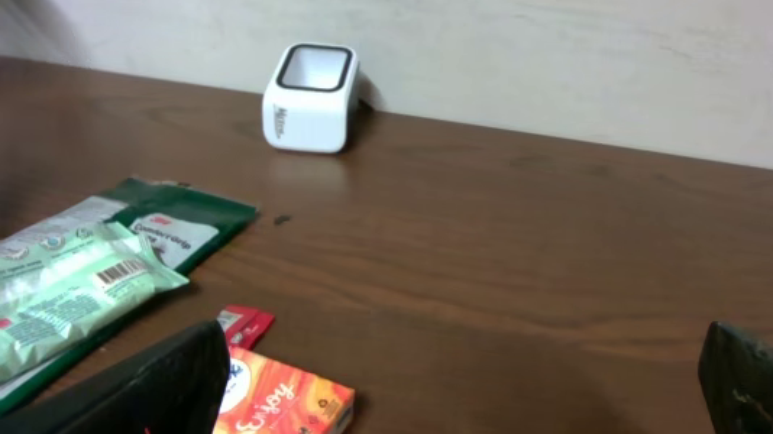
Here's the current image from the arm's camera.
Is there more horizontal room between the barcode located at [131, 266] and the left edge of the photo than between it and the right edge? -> No.
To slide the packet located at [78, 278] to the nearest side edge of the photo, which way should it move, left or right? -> Left.
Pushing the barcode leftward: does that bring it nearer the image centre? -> No.
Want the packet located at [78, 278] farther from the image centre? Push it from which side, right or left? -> Right.
